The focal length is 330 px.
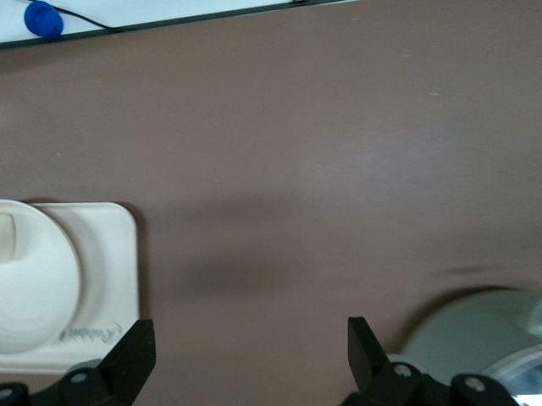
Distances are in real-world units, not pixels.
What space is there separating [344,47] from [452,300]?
324mm

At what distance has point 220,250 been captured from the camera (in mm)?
408

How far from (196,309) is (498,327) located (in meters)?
0.32

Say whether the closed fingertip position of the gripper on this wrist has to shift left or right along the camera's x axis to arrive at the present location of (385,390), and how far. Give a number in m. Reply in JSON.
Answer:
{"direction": "right", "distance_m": 0.043}

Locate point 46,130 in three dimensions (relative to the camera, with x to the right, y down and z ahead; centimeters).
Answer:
(-29.7, -9.7, 42.5)

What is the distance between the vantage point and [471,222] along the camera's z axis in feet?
1.24

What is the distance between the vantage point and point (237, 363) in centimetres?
41.1

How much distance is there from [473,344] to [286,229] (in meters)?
0.22

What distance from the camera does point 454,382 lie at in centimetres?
9.7

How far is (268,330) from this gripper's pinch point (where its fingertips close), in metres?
0.26

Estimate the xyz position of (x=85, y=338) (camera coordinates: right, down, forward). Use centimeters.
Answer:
(-24.4, 17.6, 42.4)

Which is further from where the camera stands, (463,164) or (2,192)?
(2,192)

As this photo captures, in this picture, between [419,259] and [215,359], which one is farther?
[215,359]

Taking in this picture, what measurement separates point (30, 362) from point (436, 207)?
557 mm

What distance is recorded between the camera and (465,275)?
380 mm

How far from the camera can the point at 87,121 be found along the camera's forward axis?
41.9 cm

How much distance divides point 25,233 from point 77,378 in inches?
16.40

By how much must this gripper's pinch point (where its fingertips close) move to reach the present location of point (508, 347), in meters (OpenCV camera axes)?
(0.202, 0.056, 0.099)

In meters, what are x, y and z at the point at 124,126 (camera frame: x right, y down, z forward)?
(-0.188, -0.099, 0.414)

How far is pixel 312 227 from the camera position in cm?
39.5

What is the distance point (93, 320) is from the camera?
16.61 inches

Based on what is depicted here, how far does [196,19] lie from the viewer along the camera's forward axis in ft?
1.31

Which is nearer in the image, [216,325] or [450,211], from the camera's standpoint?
[450,211]

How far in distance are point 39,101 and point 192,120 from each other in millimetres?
210

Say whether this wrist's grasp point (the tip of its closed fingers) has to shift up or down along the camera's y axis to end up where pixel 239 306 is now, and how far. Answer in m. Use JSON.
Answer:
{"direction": "down", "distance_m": 0.068}
